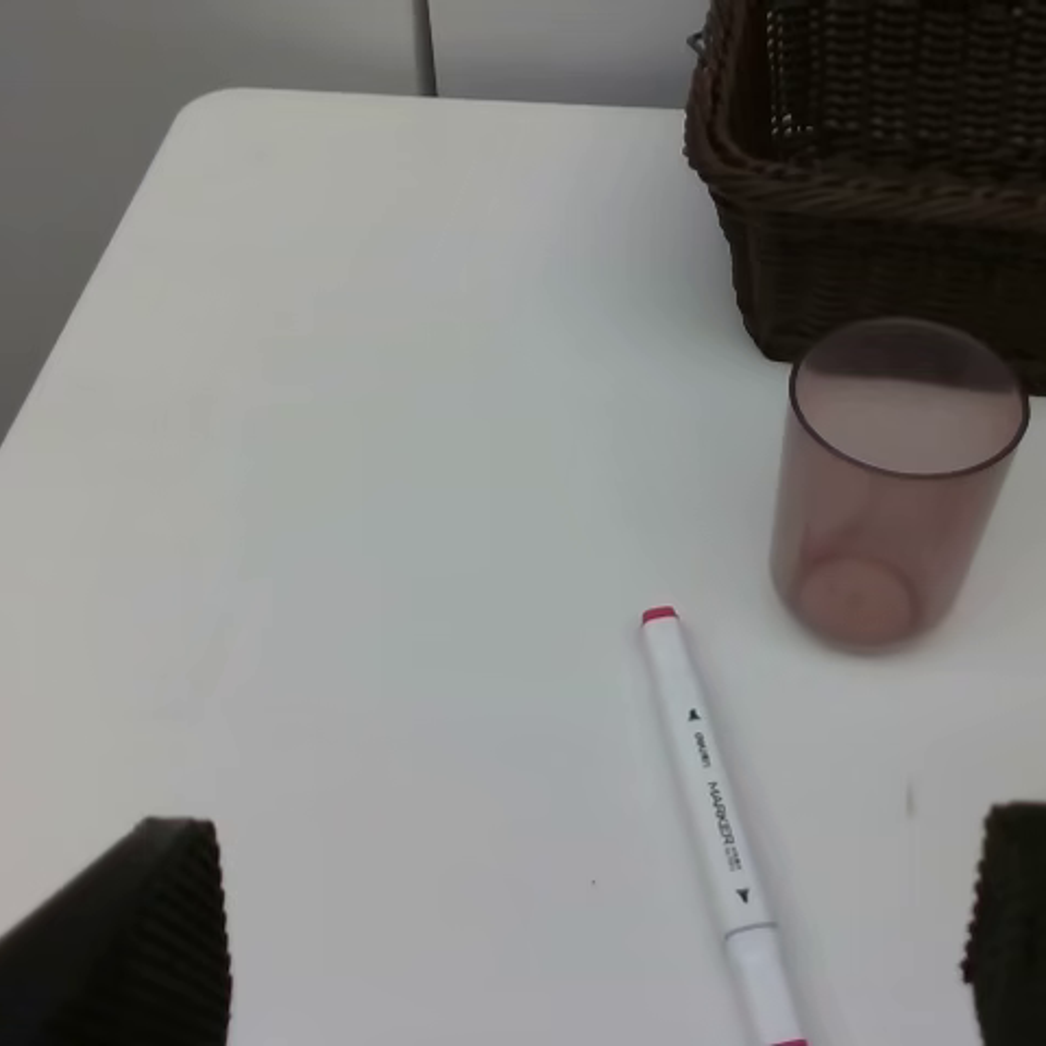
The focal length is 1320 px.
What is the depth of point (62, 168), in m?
0.71
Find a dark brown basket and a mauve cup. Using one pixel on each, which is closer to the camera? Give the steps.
Dark brown basket: at (942, 195), depth ≈ 41.2 cm
Mauve cup: at (896, 487), depth ≈ 34.3 cm
Compare the depths: 34.3 < 41.2
Answer: mauve cup
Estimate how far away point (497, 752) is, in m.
0.39
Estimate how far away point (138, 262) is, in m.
0.54
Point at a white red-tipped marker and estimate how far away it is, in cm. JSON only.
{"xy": [718, 813], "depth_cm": 35.9}
